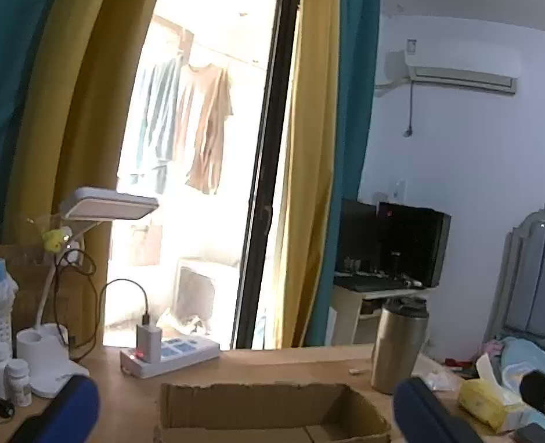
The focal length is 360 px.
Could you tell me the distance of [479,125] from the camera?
81.54 inches

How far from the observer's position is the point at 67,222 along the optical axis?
0.572 metres

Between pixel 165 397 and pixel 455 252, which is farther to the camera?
pixel 455 252

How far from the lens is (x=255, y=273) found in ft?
5.070

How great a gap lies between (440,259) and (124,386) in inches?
76.84

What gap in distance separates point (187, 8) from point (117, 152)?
54.35 inches

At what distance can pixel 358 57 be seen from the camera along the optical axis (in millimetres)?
1845

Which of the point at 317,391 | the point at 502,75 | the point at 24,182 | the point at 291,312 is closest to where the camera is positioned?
the point at 317,391

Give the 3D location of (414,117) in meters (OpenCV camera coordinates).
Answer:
(1.003, -0.760, 2.314)

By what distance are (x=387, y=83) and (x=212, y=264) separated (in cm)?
176.9

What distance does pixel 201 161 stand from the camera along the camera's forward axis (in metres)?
1.900

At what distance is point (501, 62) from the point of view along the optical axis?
1.901 m

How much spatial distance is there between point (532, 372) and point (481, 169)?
233.0 centimetres

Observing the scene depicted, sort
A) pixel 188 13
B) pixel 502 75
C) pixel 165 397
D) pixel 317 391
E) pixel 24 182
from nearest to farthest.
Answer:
1. pixel 165 397
2. pixel 317 391
3. pixel 24 182
4. pixel 188 13
5. pixel 502 75

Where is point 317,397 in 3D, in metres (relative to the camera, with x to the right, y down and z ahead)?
(0.065, 0.235, 0.438)

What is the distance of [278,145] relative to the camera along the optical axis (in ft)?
4.951

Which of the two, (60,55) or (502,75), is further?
(502,75)

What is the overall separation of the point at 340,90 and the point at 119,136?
0.991m

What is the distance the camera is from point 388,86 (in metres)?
2.385

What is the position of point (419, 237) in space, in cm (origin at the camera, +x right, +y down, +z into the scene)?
(87.2, 6.8, 198.3)

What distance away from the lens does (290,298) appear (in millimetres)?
1238

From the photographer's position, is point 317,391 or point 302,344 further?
point 302,344

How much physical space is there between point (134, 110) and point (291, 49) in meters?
0.821
